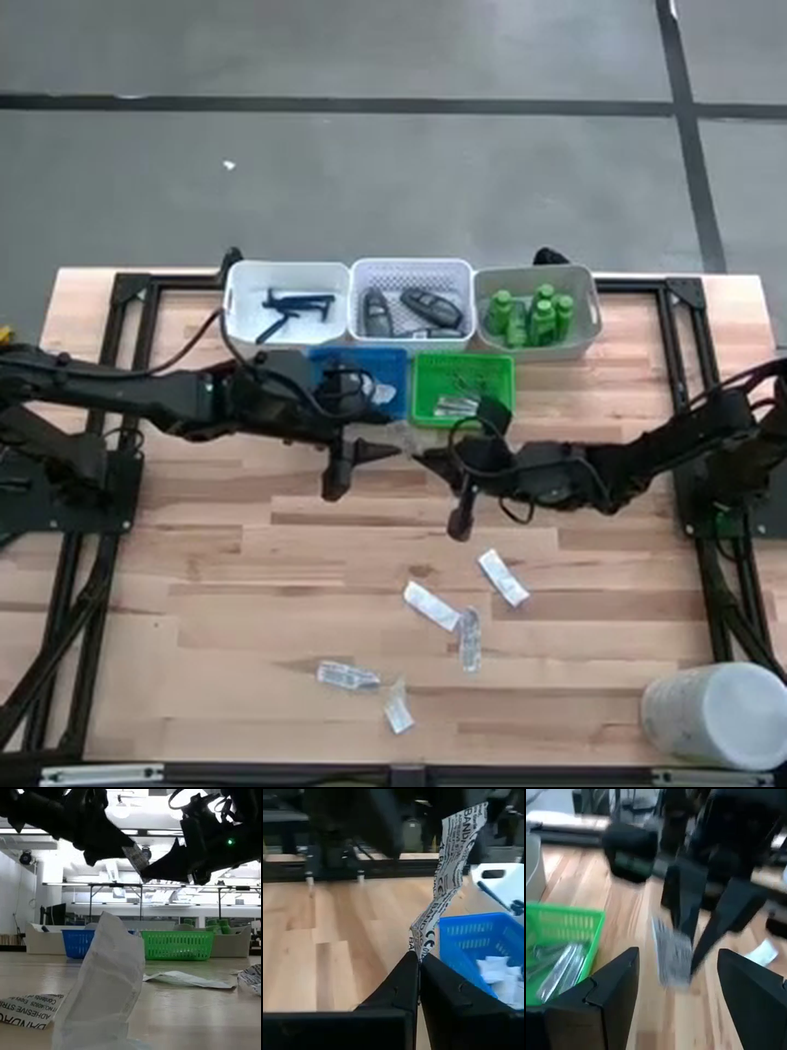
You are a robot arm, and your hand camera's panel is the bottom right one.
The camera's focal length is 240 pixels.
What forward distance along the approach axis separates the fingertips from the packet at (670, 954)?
Estimated 0.9 centimetres.
